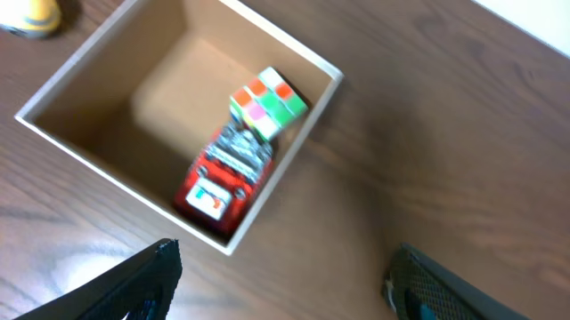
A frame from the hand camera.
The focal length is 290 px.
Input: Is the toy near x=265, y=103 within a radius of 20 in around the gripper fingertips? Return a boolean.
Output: True
